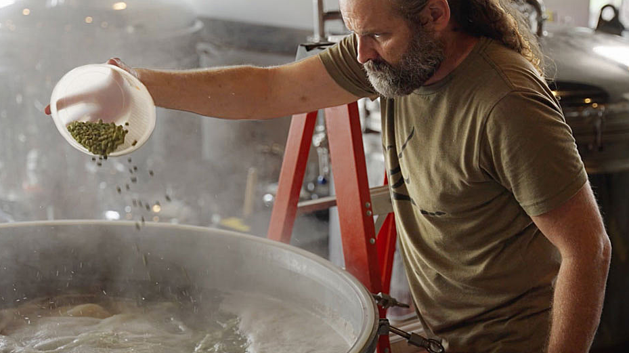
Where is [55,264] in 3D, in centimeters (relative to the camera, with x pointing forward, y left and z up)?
(210, 70, -24)

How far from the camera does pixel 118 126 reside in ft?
5.18

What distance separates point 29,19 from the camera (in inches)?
134

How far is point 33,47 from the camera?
3.40m

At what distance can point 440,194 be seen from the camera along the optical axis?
5.24 feet

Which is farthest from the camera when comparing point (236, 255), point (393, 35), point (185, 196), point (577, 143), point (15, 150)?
point (185, 196)

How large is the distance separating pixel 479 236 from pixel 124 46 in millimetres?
2376

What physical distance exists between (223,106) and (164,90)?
0.15 metres

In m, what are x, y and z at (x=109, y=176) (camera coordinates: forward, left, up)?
(3.76, 1.00, 0.00)

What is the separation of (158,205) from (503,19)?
255cm

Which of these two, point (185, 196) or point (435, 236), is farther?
point (185, 196)

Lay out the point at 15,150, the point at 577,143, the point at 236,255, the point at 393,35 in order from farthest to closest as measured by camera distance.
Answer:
1. the point at 15,150
2. the point at 577,143
3. the point at 236,255
4. the point at 393,35

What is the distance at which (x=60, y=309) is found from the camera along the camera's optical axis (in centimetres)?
202

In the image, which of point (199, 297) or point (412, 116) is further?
point (199, 297)

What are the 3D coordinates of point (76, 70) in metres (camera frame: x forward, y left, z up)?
(1.51, 0.46, 0.21)

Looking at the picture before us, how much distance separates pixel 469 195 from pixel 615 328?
5.60ft

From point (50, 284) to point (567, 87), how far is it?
1743mm

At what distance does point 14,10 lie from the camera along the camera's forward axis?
3.41 metres

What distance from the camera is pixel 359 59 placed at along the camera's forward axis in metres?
1.58

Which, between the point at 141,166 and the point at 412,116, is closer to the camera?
the point at 412,116

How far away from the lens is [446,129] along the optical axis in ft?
5.14

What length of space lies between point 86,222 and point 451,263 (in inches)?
39.6

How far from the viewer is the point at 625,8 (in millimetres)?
5354
